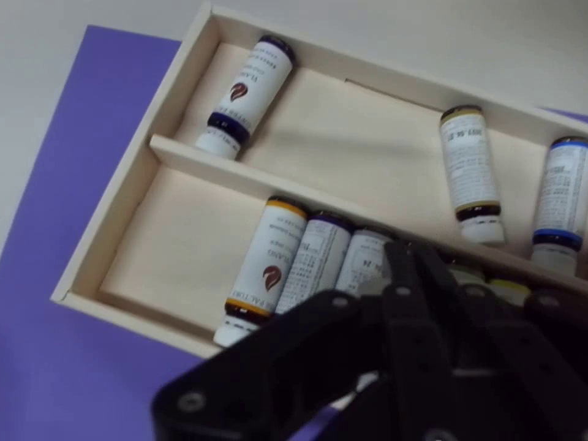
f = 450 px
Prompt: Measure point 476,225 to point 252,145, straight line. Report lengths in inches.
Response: They're about 5.2 inches apart.

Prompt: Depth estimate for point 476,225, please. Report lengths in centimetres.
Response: It's roughly 23.3 centimetres from the lens.

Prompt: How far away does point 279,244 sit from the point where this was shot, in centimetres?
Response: It's 22.1 centimetres away.

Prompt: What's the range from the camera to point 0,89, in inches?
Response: The camera is 10.9 inches from point 0,89.

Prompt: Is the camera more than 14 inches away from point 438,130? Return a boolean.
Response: false

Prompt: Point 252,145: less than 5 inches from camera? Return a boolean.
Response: false

